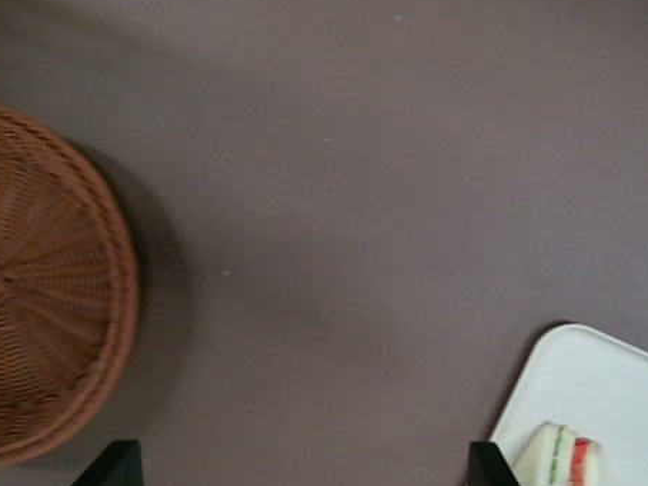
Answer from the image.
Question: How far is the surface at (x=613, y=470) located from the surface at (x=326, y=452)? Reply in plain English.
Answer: Looks like 24.2 centimeters.

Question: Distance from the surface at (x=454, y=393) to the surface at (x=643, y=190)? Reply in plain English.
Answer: About 22.7 centimeters, straight-line.

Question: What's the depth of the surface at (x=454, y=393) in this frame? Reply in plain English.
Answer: About 45.8 centimeters.

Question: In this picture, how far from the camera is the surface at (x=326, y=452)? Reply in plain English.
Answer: About 47.2 centimeters from the camera.

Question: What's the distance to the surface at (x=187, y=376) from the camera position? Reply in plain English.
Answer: I'd say 48.5 centimeters.

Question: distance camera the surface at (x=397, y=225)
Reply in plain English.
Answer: Close to 46.3 centimeters.

